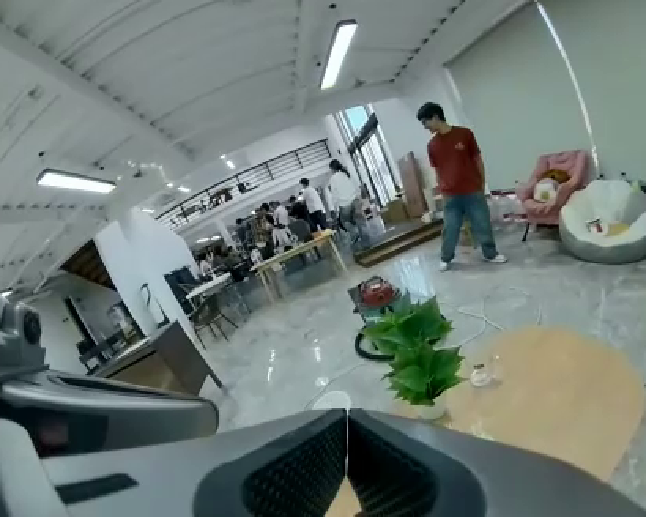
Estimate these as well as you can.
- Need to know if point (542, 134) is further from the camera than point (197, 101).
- No.
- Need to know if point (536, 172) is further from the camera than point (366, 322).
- Yes.
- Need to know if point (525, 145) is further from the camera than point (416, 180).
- No.
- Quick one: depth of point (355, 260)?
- 4.19 m.
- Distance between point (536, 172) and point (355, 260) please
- 2.99 m.
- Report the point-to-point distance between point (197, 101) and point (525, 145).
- 3.95 m.
